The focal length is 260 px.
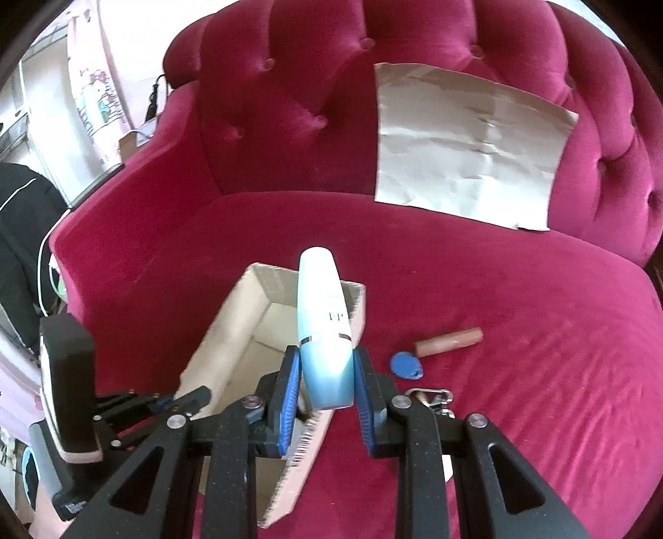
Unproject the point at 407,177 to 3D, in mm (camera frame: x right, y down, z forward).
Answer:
(131, -178, 375)

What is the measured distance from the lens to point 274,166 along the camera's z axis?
0.472 meters

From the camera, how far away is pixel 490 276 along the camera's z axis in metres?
0.280

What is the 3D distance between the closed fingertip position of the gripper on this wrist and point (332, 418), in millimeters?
125

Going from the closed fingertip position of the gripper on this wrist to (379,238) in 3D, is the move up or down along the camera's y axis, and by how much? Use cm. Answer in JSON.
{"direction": "up", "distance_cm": 10.6}

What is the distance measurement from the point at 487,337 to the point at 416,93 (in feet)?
1.089

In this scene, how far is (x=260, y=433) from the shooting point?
0.217ft

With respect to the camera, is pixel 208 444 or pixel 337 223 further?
pixel 337 223

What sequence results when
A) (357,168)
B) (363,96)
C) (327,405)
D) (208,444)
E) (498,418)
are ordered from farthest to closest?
1. (357,168)
2. (363,96)
3. (498,418)
4. (327,405)
5. (208,444)

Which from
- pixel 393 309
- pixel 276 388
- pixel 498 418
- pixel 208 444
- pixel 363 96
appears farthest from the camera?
pixel 363 96

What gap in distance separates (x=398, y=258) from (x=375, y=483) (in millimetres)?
262

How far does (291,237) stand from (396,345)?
0.229m

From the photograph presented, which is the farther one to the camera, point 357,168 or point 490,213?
point 357,168

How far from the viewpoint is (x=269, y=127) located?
1.371 ft

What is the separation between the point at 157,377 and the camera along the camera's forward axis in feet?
0.873

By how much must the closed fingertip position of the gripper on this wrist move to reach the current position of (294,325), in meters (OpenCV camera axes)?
(-0.037, 0.006, 0.154)

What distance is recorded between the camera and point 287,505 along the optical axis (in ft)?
0.493

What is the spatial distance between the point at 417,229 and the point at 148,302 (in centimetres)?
44.6

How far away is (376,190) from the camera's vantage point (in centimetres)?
40.4

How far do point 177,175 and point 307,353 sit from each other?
0.537 metres

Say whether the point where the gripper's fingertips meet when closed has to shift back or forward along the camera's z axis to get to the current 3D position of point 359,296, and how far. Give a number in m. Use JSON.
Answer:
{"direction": "forward", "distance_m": 0.084}

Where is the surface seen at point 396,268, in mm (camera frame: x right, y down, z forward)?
(87, -23, 313)

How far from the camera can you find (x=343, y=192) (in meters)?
0.456

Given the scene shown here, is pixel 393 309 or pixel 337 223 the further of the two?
pixel 337 223

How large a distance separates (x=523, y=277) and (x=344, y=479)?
32.0cm

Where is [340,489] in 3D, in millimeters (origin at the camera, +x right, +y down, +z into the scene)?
(12, 180, 176)

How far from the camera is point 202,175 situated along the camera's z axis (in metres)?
0.511
